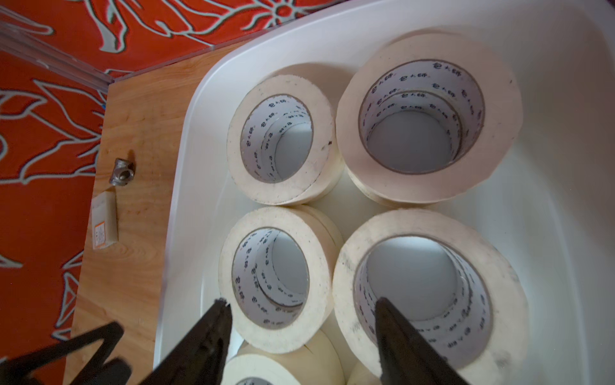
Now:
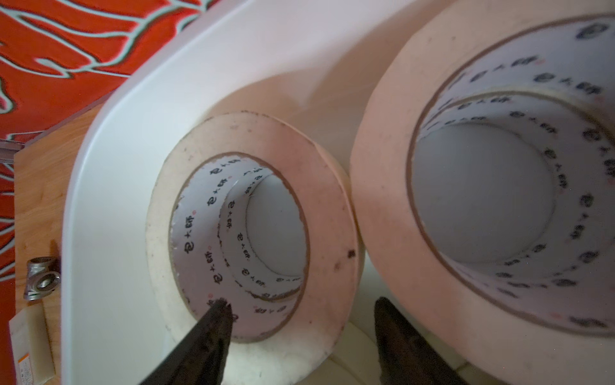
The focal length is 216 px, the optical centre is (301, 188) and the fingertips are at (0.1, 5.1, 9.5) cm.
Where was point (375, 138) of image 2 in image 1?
[350, 95]
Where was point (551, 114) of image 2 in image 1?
[443, 106]
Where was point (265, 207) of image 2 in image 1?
[287, 145]
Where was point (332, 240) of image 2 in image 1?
[323, 136]
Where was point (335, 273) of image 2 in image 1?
[321, 151]
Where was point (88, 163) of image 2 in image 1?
[202, 92]
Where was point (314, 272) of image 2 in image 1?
[312, 150]
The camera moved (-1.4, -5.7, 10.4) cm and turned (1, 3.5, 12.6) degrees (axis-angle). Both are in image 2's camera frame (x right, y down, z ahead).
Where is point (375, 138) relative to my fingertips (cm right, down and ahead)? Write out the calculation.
In image 1: (350, 95)
Lens distortion: small
Without the rotation = (350, 95) rotated by (-1, -3.5, -12.6) degrees = (315, 93)
Shift in x = 315 - 375 = -60 px
Pixels from centre = 315 - 301 = 14 px
Depth = (focal length * move right - pixels from centre * move ahead) / shift = (216 * (-1.4) - 14 * 10.4) / (-60) = (-302.4 - 145.6) / (-60) = -448 / (-60) = 7.5 cm
Right of the camera = (x - centre x) * depth / focal length = (375 - 301) * 7.5 / 216 = 2.6 cm
Down from the camera = (y - centre y) * depth / focal length = (138 - 188) * 7.5 / 216 = -1.7 cm
From the fingertips = (right, down, depth) - fingertips = (2.6, -1.7, 7.5) - (0.1, 5.1, 9.5) = (2.5, -6.8, -2.0) cm
Between the fingers? no
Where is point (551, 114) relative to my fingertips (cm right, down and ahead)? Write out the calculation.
In image 1: (443, 106)
Lens distortion: small
Without the rotation = (443, 106) rotated by (-1, -3.5, -12.6) degrees = (404, 87)
Shift in x = 404 - 551 = -147 px
Pixels from centre = 404 - 301 = 103 px
Depth = (focal length * move right - pixels from centre * move ahead) / shift = (216 * (-1.4) - 103 * 10.4) / (-147) = (-302.4 - 1071.2) / (-147) = -1373.6 / (-147) = 9.3 cm
Right of the camera ≈ 10.9 cm
Down from the camera ≈ -3.0 cm
From the fingertips = (right, down, depth) - fingertips = (10.9, -3.0, 9.3) - (0.1, 5.1, 9.5) = (10.8, -8.1, -0.2) cm
Between the fingers? no
